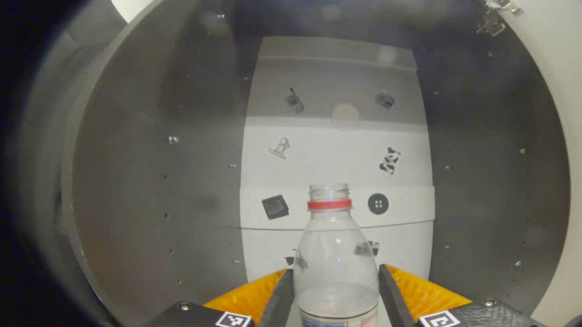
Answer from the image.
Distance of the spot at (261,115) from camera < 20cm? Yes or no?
No
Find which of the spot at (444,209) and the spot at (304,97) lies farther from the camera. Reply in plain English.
Of the two, the spot at (444,209) and the spot at (304,97), the farther is the spot at (304,97).
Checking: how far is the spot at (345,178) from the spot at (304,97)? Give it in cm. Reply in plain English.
The direct distance between the spot at (345,178) and the spot at (304,97) works out to 19.5cm.
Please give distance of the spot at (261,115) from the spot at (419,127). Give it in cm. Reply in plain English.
The spot at (419,127) lies at a distance from the spot at (261,115) of about 31.9cm.
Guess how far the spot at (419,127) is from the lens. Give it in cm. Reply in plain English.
In camera coordinates, the spot at (419,127) has a depth of 37.8cm.
